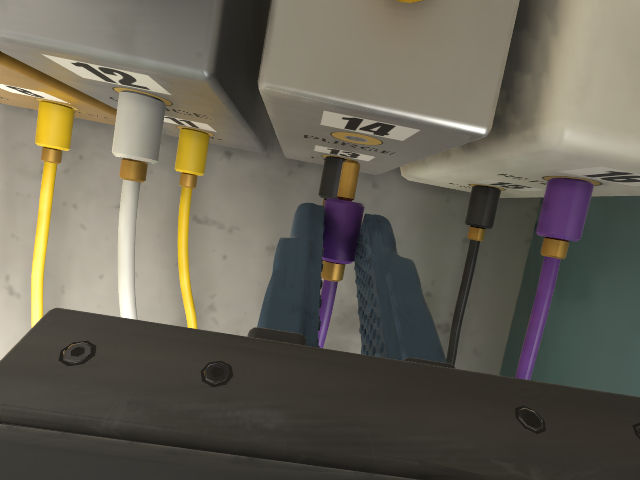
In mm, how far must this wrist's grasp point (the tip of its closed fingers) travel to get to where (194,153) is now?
103

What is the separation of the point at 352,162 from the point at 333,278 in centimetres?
4.6

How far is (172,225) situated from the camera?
271mm

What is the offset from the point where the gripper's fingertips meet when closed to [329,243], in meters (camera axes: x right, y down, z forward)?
(-0.004, 0.005, -0.008)

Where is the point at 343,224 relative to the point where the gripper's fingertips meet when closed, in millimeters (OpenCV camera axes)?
(1, -2, -9)

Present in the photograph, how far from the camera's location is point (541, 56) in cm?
11.5

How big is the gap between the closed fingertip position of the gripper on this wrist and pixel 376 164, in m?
0.08

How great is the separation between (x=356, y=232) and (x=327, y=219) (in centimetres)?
1.2

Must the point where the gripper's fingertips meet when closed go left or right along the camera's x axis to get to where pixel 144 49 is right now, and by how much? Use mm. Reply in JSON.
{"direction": "left", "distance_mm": 56}

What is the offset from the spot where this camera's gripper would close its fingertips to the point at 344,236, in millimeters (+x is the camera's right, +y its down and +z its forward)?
(1, 2, -9)

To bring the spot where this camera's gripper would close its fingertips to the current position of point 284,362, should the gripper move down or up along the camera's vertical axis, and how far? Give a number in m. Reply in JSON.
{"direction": "down", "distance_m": 0.024}

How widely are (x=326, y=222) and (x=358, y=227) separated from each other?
13 mm

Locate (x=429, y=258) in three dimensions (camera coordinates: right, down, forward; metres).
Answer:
(0.082, 0.014, 0.282)

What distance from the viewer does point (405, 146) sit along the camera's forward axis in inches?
5.77

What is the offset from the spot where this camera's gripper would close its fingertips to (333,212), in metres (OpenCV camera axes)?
(-0.003, -0.007, -0.008)

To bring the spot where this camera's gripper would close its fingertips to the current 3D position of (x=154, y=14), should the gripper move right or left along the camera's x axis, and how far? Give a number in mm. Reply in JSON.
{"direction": "left", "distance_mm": 53}

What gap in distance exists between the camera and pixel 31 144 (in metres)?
0.26

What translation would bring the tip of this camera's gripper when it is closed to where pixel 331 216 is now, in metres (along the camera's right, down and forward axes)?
(-0.004, -0.005, -0.008)

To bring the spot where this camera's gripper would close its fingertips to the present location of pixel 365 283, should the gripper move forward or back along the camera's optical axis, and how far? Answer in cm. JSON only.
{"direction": "back", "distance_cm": 2.9}

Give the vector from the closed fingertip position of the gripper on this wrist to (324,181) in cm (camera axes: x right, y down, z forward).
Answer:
(-0.5, -2.9, 6.1)
